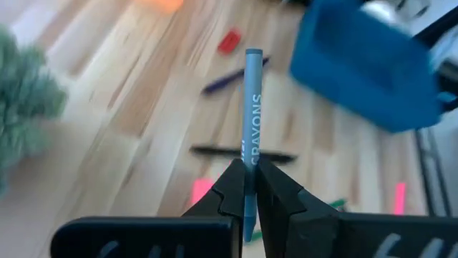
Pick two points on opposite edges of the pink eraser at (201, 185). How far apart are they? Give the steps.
Actual span ≈ 2.7 cm
Endpoints: (191, 196), (208, 179)
Span in pixels = √((208 - 191)² + (196 - 179)²) = 24 px
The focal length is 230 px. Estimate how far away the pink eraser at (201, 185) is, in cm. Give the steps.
Distance from the camera = focal length · actual span / span in pixels = 230 · 2.7 / 24 = 25.9 cm
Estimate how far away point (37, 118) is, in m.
0.160
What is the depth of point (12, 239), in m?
0.196
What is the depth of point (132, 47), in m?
0.307
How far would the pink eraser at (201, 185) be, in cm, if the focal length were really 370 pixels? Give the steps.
Distance from the camera = focal length · actual span / span in pixels = 370 · 2.7 / 24 = 41.6 cm
